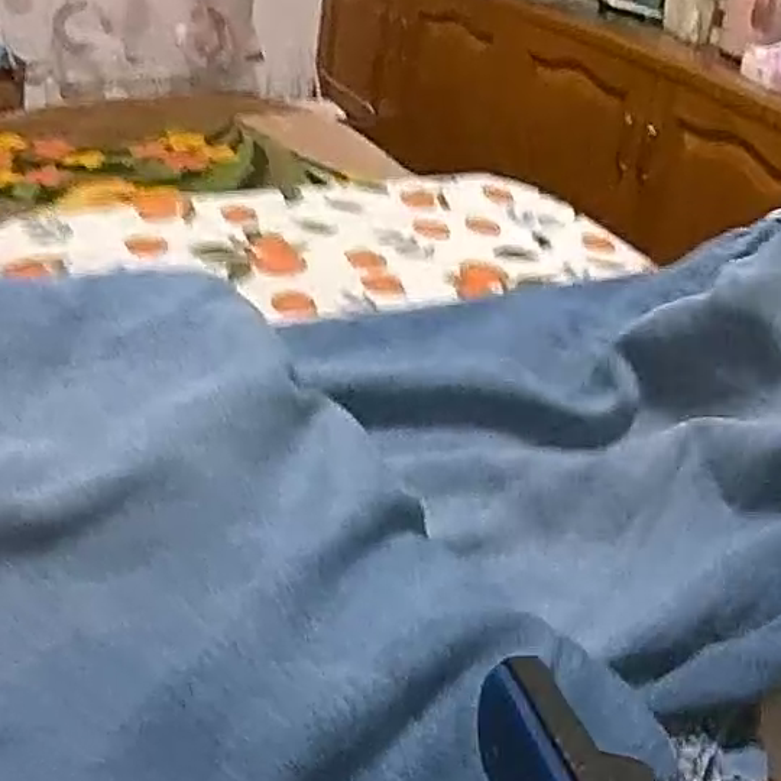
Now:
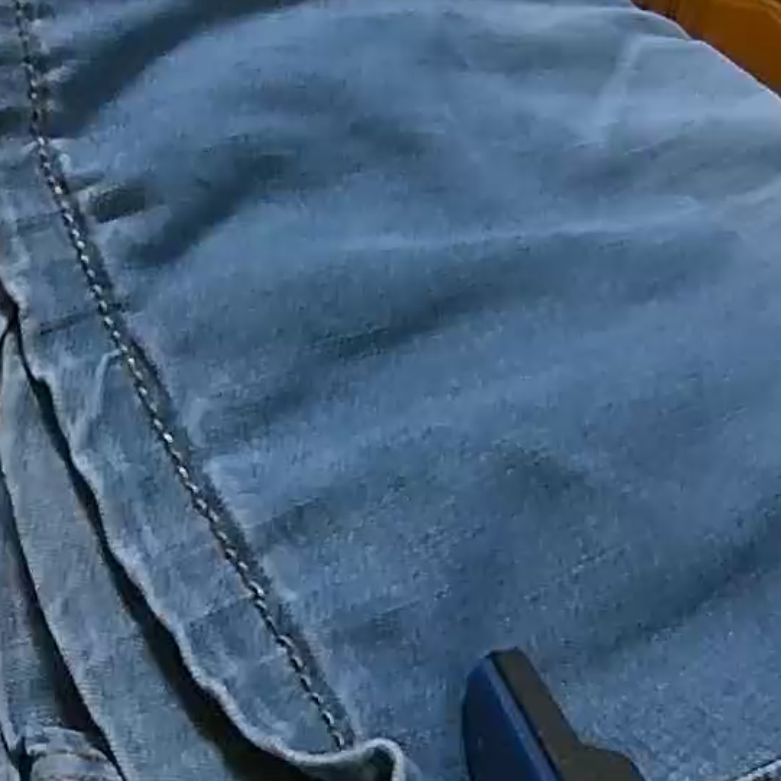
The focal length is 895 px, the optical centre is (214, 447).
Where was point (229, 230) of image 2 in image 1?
[293, 431]
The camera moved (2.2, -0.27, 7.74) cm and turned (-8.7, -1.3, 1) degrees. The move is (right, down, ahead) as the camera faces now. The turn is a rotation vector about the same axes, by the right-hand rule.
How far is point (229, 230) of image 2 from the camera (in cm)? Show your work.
Same point in image 1: (293, 431)
Lens distortion: small
With the camera's turn undone = (293, 431) rotated by (8.7, 1.3, -1) degrees = (313, 292)
Disparity in x = 313 − 229 = 84 px
Pixels from centre = 313 − 214 = 99 px
Depth = (focal length × move right − pixels from centre × move ahead) ÷ disparity = (895 × 2.2 − 99 × 7.74) ÷ 84 = (1969 − 766.26) ÷ 84 = 1202.74 ÷ 84 = 14.3 cm
